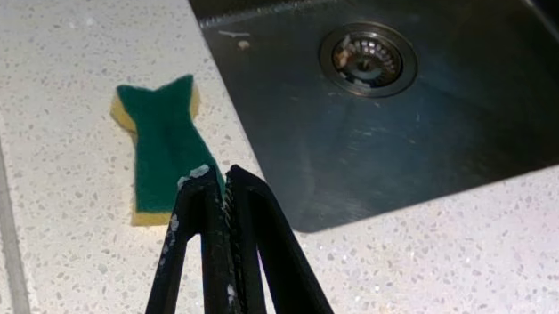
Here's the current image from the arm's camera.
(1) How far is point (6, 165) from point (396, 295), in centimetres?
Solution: Straight line: 25 centimetres.
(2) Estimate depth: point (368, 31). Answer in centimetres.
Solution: The camera is 77 centimetres from point (368, 31).
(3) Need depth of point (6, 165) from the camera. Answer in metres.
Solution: Roughly 0.34 metres from the viewpoint.
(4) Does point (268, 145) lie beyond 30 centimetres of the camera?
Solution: Yes
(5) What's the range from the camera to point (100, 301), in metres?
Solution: Looks like 0.31 metres.
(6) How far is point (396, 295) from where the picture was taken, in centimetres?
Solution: Close to 33 centimetres.
